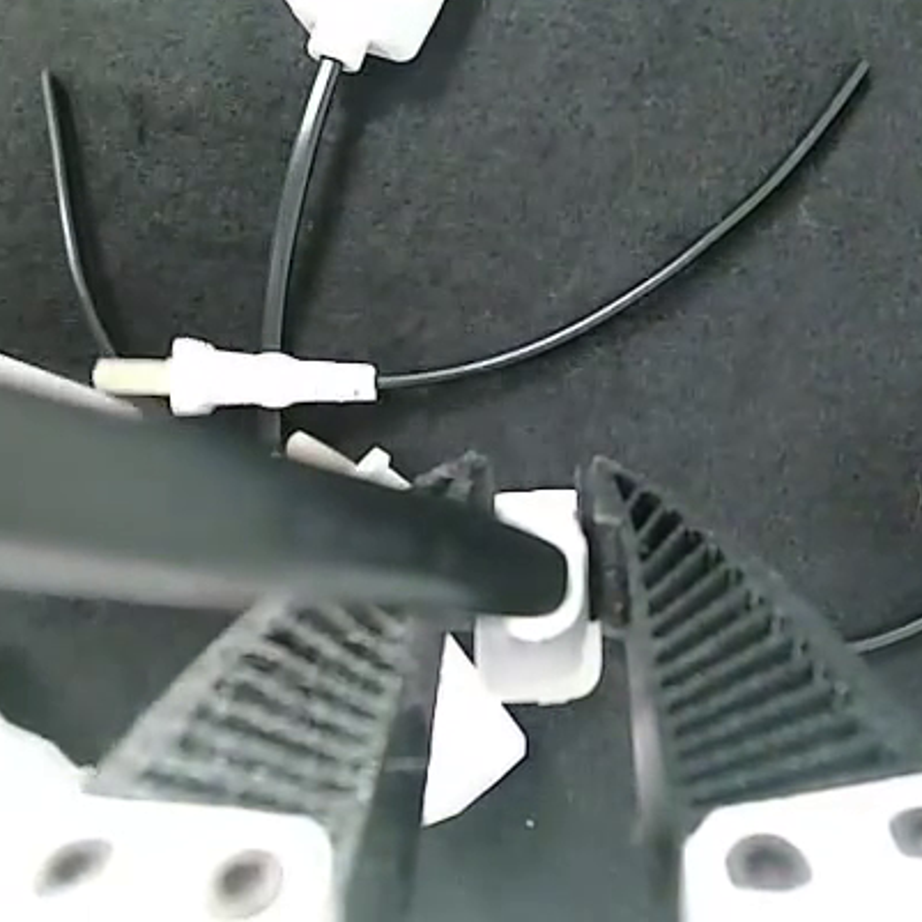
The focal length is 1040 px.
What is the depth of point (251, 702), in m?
0.091
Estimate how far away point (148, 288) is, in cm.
22.9
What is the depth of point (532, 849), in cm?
20.0
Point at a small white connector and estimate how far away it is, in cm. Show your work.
Location: (205, 380)
Edges: (93, 377), (375, 377)
Span in pixels = 375 - 93 = 282 px
Physical span ≈ 5.5 cm
Depth = focal length × physical span / span in pixels = 1040 × 5.5 / 282 = 20.3 cm
